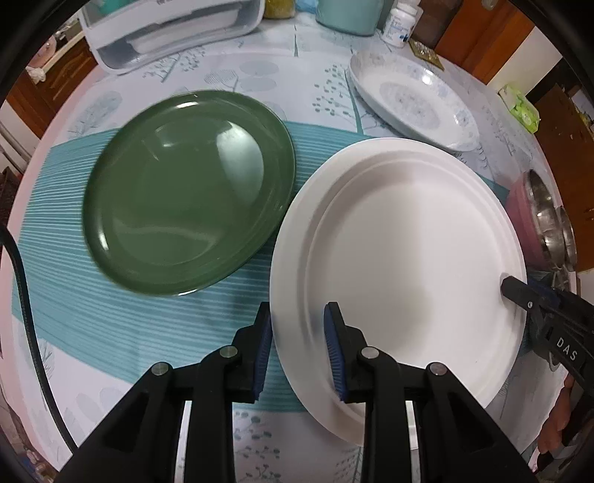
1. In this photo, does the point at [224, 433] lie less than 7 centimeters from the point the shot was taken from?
Yep
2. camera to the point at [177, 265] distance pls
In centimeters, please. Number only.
13.8
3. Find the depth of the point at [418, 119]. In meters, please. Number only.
0.206
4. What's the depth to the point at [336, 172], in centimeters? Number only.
13.5
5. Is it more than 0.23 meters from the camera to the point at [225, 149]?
Nope
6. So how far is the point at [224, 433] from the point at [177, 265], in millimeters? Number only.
118
